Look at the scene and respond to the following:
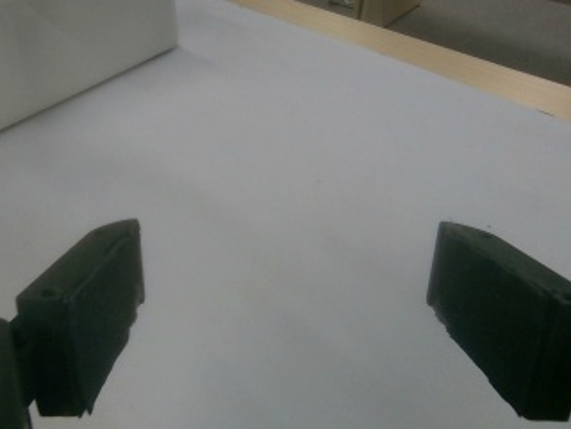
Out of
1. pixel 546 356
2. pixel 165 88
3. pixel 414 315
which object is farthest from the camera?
pixel 165 88

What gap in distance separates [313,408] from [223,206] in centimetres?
13.7

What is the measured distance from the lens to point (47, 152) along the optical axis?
0.30 meters

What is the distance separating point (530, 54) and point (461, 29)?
333mm

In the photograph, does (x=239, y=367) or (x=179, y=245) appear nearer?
(x=239, y=367)

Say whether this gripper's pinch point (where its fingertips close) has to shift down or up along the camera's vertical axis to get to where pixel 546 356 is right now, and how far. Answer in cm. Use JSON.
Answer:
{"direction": "down", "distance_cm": 1.8}

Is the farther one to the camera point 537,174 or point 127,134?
point 127,134

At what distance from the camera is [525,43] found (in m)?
1.83

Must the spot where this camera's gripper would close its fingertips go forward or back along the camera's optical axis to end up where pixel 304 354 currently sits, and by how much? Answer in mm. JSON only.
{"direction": "forward", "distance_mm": 87}

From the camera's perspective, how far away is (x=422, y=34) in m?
1.89

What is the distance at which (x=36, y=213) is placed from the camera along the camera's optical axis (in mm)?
256

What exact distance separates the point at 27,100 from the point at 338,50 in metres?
0.30

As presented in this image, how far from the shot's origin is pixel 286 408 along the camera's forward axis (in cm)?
18.3

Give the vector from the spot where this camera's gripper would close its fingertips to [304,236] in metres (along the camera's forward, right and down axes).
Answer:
(0.137, 0.013, 0.008)

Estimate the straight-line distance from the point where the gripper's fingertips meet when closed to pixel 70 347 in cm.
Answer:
6.4

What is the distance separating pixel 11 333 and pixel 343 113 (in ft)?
1.02

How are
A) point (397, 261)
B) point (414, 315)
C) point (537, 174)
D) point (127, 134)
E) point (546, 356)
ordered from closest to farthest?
point (546, 356), point (414, 315), point (397, 261), point (537, 174), point (127, 134)

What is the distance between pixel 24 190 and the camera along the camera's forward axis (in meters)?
0.27

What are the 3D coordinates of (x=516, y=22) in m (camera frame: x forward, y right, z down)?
(1.975, 1.116, -0.932)

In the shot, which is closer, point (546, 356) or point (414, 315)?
point (546, 356)

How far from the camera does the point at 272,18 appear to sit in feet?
1.49

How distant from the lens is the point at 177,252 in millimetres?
238

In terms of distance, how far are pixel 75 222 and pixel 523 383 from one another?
0.26 m

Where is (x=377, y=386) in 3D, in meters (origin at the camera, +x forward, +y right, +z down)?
(0.191, 0.044, 0.083)

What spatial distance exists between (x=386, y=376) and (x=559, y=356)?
136 millimetres

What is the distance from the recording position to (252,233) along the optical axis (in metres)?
0.25

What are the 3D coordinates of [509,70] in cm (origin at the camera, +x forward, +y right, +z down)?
(42.0, 23.0, -14.9)
